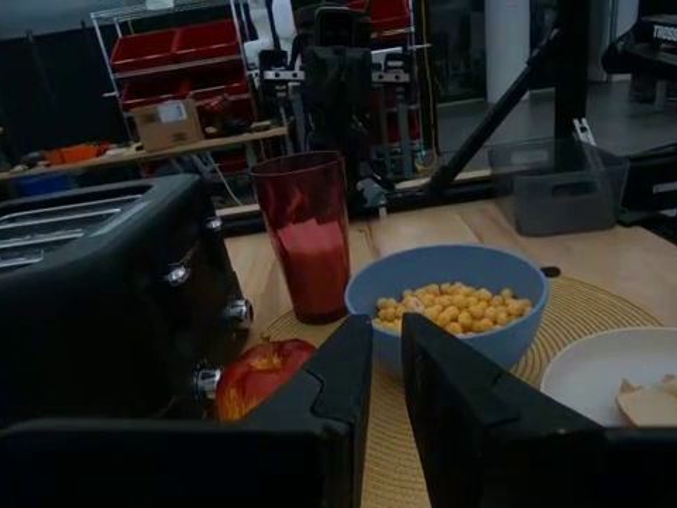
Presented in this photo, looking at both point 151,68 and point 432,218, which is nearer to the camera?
point 432,218

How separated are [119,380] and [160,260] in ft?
0.260

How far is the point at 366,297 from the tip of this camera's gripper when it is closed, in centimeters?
29.4

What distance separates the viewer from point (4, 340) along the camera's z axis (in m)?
0.246

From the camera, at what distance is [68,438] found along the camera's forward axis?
3.5 centimetres

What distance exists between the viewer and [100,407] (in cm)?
26.1

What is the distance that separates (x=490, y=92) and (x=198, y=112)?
154.95 inches

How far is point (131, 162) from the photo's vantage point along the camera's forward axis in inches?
112.54

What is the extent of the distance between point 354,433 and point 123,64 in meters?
5.053

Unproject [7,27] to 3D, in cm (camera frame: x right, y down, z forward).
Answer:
(-299.4, -205.1, 420.1)

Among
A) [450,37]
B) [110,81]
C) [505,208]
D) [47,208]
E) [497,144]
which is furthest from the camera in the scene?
[450,37]

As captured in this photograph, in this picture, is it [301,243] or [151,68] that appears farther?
[151,68]

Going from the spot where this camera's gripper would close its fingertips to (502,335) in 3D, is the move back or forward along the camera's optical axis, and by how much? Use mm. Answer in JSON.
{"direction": "forward", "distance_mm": 187}

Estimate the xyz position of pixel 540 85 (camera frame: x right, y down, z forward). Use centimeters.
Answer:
(31.2, -26.0, 69.4)

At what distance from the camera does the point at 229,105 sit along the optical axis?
120.44 inches

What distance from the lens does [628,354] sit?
1.095ft

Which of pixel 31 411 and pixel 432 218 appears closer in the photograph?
pixel 31 411

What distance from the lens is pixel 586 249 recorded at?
1.743 feet

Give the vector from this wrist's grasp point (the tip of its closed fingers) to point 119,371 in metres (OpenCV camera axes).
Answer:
(-0.138, 0.047, 0.152)

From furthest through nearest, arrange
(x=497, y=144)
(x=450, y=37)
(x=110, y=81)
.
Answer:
(x=450, y=37) → (x=110, y=81) → (x=497, y=144)

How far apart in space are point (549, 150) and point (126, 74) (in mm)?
4553

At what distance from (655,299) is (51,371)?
0.481 metres

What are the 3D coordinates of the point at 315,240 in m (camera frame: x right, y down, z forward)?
(-0.022, -0.013, 0.435)

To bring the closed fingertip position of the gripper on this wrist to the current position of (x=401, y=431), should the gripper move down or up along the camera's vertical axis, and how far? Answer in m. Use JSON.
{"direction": "down", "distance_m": 0.103}

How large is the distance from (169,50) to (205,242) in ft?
15.584

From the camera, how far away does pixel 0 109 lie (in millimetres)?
3947

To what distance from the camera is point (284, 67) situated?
0.554m
